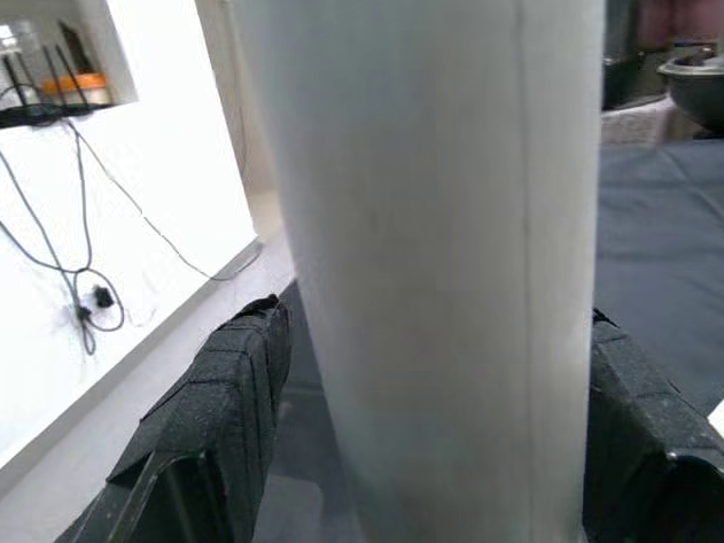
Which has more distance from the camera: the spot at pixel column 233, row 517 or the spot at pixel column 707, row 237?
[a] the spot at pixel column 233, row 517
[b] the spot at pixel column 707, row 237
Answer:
[b] the spot at pixel column 707, row 237
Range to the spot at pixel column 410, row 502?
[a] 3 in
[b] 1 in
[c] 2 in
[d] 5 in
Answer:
[a] 3 in
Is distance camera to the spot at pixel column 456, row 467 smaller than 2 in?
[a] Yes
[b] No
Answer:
[b] No
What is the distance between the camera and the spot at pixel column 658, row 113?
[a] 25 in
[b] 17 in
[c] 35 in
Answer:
[c] 35 in
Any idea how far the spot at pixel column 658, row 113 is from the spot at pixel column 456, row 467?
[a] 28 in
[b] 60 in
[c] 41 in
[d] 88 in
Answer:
[c] 41 in
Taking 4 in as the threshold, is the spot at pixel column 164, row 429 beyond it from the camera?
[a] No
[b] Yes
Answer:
[a] No
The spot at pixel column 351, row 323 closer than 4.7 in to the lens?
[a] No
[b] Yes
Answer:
[b] Yes
